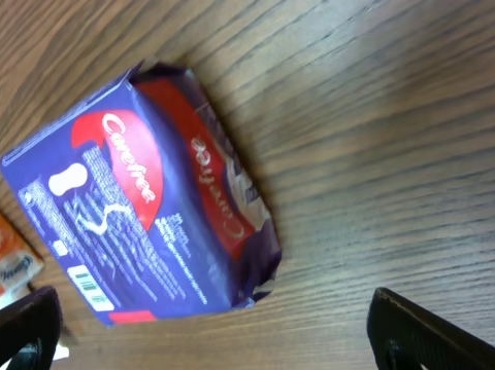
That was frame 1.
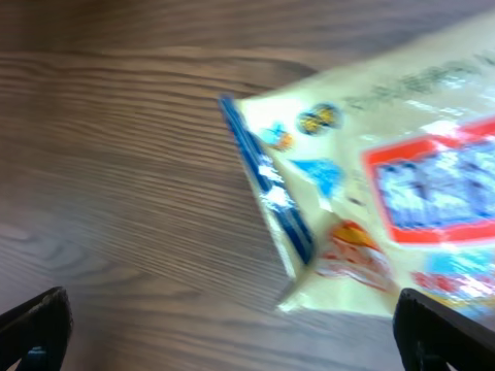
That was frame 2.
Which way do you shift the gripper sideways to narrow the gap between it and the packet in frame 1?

left

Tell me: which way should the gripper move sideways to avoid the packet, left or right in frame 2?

left

